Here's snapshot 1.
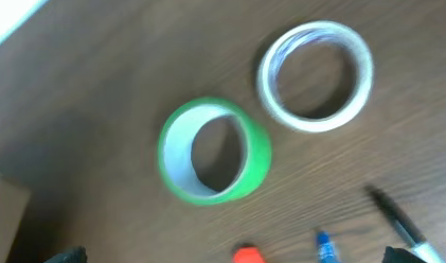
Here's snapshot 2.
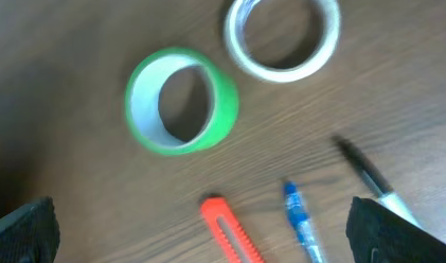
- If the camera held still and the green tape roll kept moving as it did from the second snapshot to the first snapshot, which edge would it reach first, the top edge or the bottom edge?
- The bottom edge
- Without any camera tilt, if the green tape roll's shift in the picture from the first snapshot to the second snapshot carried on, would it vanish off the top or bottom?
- Top
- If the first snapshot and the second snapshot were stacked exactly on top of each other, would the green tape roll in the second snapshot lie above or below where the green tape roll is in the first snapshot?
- Above
